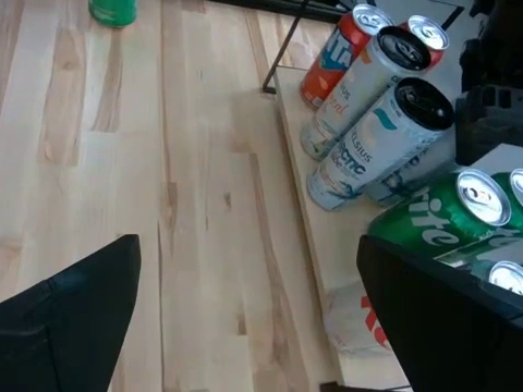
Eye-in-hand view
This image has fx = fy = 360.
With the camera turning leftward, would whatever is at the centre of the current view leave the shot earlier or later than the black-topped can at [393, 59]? Later
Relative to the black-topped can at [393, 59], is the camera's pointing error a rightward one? No
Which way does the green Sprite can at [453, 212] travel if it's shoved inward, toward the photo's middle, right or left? Left
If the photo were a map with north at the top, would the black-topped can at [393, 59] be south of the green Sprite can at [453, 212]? No
